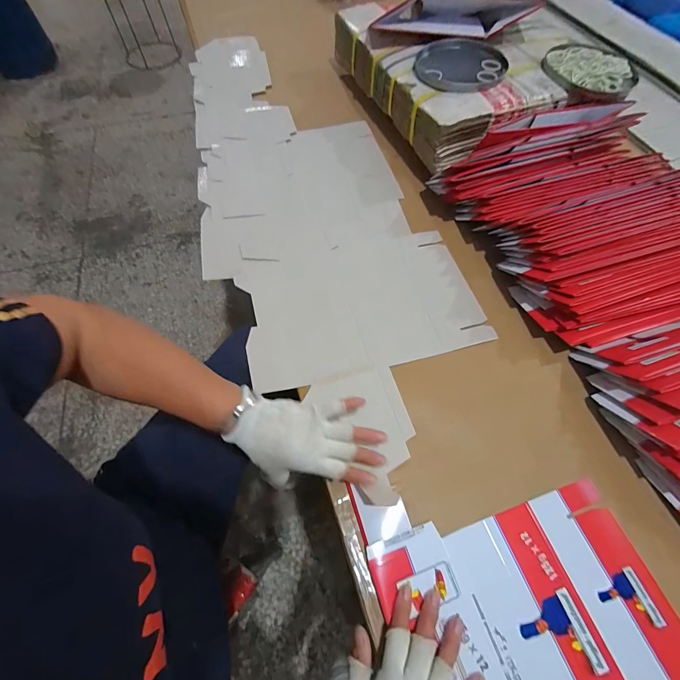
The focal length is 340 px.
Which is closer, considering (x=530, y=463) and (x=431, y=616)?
(x=431, y=616)

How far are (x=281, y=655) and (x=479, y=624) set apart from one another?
80.4cm

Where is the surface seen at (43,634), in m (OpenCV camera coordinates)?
(-0.155, 0.154, 0.180)

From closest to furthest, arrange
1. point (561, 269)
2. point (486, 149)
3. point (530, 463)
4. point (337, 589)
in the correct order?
1. point (530, 463)
2. point (561, 269)
3. point (486, 149)
4. point (337, 589)

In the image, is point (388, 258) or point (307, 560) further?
point (307, 560)

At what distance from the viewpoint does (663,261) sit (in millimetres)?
492

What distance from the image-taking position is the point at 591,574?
1.260 ft

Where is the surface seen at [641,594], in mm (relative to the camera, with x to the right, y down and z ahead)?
(328, 276, 374)

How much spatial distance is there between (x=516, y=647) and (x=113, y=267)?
1820 millimetres

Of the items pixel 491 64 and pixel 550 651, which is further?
pixel 491 64

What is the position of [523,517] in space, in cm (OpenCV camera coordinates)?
(21.8, 21.1, 40.9)

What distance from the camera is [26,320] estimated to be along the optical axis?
0.262 m

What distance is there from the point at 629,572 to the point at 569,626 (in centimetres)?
9.4

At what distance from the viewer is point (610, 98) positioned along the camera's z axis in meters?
0.629

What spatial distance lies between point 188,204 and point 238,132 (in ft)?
3.649

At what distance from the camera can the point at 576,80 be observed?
620 millimetres

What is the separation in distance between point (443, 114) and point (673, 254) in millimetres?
423

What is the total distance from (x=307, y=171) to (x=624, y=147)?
1.915 feet

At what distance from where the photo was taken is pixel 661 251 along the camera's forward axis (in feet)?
1.631

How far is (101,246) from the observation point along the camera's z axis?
5.213 ft

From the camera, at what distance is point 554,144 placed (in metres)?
0.595

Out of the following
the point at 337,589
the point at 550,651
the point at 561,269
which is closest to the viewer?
the point at 550,651

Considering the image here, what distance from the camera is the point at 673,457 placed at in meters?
0.393
